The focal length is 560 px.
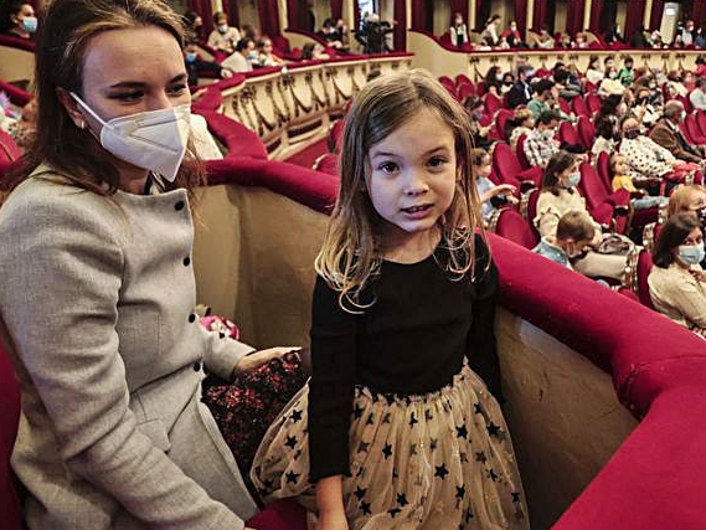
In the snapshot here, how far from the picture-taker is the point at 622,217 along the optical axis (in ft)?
13.3

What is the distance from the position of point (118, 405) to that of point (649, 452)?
657 millimetres

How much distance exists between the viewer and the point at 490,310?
3.35ft

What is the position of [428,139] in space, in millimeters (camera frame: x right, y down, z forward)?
(120, -194, 868)

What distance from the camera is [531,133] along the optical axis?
5.19 meters

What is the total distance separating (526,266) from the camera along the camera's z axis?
3.27ft

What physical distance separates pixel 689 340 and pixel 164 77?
2.74 feet

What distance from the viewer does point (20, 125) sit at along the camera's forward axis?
295 cm

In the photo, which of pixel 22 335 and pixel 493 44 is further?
pixel 493 44

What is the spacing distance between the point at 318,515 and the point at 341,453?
108 mm

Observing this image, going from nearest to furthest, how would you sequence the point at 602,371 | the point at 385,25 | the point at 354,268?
the point at 602,371
the point at 354,268
the point at 385,25

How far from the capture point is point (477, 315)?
3.37 feet

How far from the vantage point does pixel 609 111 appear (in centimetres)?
579

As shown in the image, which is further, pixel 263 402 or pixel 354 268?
pixel 263 402

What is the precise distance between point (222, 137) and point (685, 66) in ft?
53.1

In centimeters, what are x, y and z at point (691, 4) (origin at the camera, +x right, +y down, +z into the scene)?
(1106, -851, 1743)

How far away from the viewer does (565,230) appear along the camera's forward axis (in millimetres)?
2859

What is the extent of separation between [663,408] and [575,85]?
10381 mm

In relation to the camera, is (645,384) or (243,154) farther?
(243,154)

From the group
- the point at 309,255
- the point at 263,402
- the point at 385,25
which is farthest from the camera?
the point at 385,25

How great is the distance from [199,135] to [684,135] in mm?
6703

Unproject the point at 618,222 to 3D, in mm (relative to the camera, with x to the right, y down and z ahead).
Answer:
(1964, -312, 3959)

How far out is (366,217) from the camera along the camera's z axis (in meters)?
0.98
